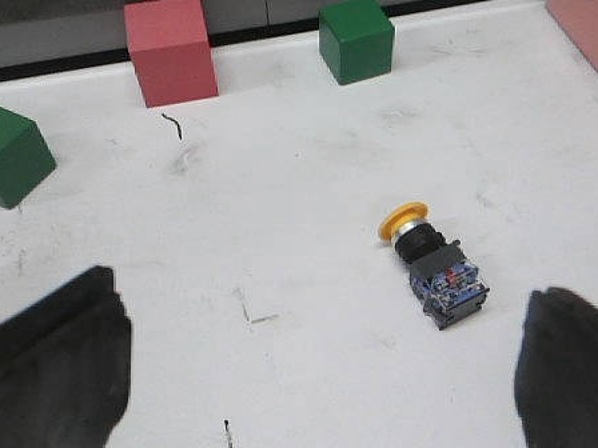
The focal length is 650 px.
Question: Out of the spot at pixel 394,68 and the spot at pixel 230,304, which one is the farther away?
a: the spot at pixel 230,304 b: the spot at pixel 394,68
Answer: b

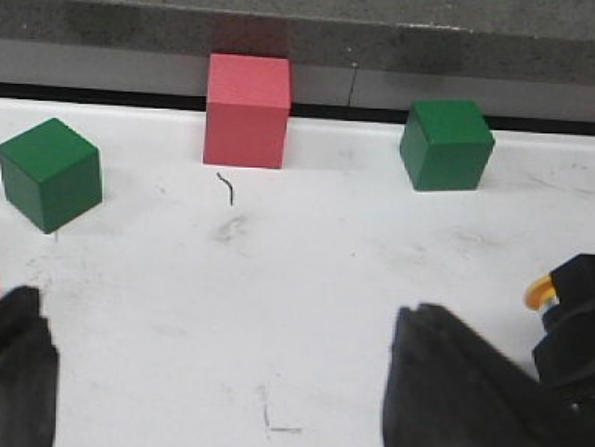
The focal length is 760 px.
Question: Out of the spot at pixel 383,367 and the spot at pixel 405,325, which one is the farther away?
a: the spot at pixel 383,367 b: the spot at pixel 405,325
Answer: a

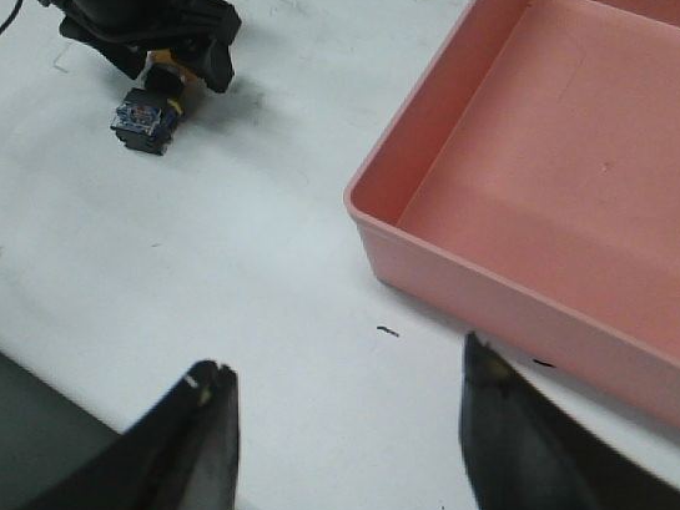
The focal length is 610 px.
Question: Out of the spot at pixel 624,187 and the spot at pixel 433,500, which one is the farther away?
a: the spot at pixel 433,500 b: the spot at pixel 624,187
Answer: b

